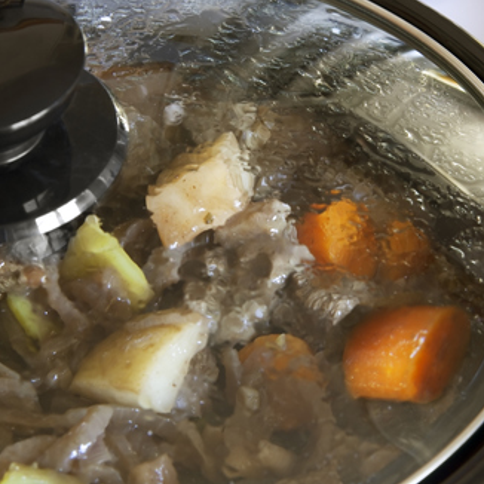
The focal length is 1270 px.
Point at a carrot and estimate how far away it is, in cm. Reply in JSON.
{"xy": [406, 352], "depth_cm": 34.7}
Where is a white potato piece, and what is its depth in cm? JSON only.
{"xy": [143, 361], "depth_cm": 33.6}
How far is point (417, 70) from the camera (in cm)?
38.5
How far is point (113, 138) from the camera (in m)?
0.355
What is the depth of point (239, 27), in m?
0.396
